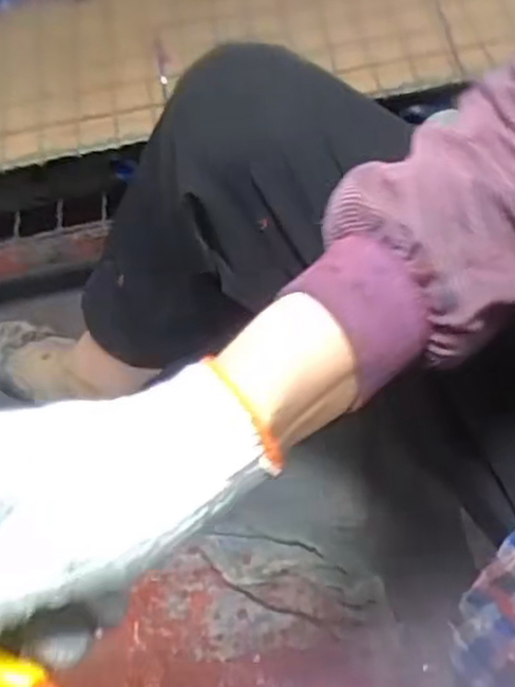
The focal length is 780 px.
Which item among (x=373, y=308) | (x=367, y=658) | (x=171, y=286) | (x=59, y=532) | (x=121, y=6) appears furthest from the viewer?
(x=121, y=6)

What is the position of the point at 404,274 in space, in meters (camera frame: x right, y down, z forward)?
(0.058, -0.027, 0.302)

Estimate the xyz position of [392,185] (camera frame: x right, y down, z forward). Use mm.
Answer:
(55, -65, 316)

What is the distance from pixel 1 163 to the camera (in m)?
0.713

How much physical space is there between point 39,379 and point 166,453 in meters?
0.520

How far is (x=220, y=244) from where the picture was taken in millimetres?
457

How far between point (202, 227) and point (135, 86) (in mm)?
353

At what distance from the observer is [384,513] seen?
0.746m

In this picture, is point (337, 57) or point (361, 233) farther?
point (337, 57)

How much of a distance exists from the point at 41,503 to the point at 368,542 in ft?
1.733

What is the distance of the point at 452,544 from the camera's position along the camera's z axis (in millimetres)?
736

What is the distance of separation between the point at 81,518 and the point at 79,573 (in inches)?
0.73

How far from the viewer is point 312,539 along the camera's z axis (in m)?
0.732

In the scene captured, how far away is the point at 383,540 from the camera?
740 mm

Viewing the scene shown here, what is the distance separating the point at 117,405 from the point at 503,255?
16.3 cm

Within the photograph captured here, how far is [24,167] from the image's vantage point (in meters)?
0.721

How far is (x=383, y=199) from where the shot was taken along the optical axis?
0.310 m

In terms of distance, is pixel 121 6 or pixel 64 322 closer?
pixel 121 6

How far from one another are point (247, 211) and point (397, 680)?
45.7 cm

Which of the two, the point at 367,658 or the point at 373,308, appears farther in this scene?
the point at 367,658

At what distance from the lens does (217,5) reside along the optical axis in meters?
0.730

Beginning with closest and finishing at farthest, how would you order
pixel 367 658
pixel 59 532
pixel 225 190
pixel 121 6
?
pixel 59 532 → pixel 225 190 → pixel 367 658 → pixel 121 6

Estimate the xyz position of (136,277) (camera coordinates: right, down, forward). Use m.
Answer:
(-0.086, -0.048, 0.569)
